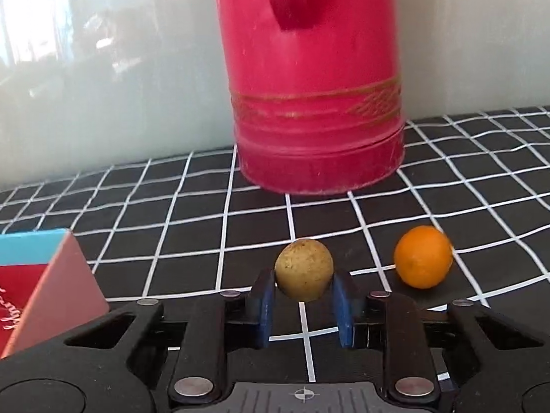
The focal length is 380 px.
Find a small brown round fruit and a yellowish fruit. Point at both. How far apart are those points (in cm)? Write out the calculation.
Small brown round fruit: pixel (303, 267), depth ~ 13.5 cm
Yellowish fruit: pixel (423, 253), depth ~ 17.6 cm
Offset across the image ~ 5.9 cm
Depth offset = 17.6 - 13.5 = 4.1 cm
Distance = sqrt(offset across the image**2 + depth offset**2) = sqrt(5.9**2 + 4.1**2) = 7.2 cm
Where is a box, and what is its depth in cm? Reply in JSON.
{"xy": [6, 308], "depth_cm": 17.9}
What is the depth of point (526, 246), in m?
0.200
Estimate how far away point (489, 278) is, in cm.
18.3
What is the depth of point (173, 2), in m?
0.331
